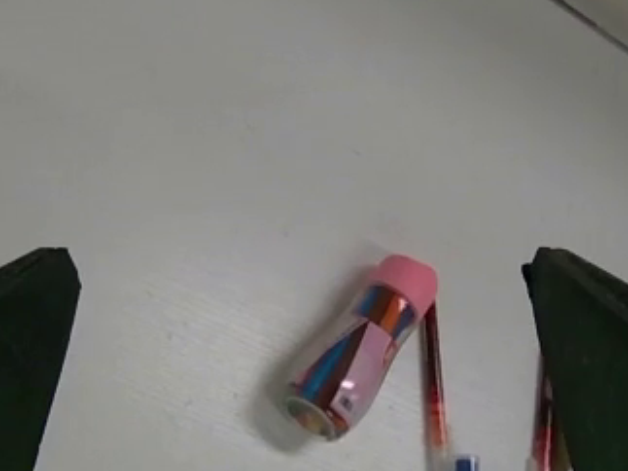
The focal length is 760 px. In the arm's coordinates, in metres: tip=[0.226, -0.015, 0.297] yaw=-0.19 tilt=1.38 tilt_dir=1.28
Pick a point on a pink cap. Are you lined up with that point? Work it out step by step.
Pink cap: pixel (407, 275)
Going straight down, the gripper lands at: (56, 446)
Error right in the picture ≈ 0.193 m
Error up in the picture ≈ 0.112 m
Picture right, in the arm's axes = (cos(yaw), sin(yaw)) = (cos(-0.19), sin(-0.19)) = (0.982, -0.189)
Picture up, in the arm's axes = (-sin(yaw), cos(yaw)) = (0.189, 0.982)
Move = error right × picture right + error up × picture up = 0.193 × (0.982, -0.189) + 0.112 × (0.189, 0.982) = (0.211, 0.074) m
New position = tip + move = (0.226, -0.015) + (0.211, 0.074) = (0.437, 0.059) m
Length of the move = √(0.211² + 0.074²) = 0.224 m
Lined up (within 0.02 m)? 0.224 ≥ 0.02, so no
